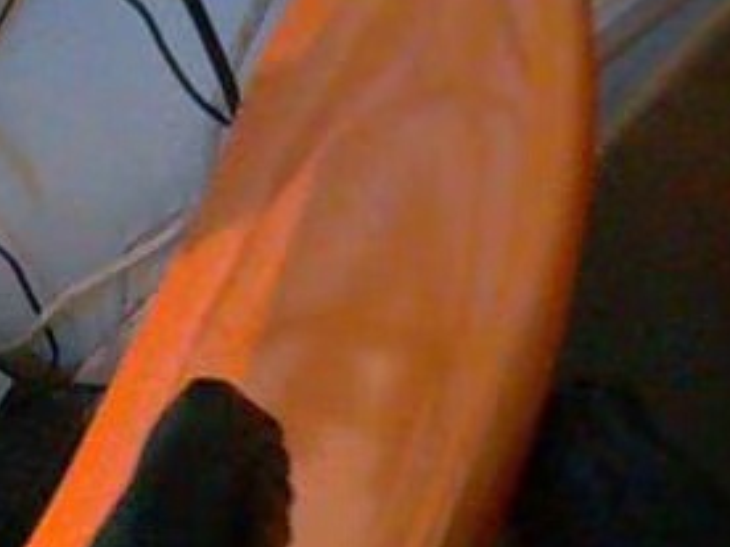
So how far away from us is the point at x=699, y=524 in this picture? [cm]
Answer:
7.4 cm.
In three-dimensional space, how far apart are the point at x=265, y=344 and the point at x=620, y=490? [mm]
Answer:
155 mm.
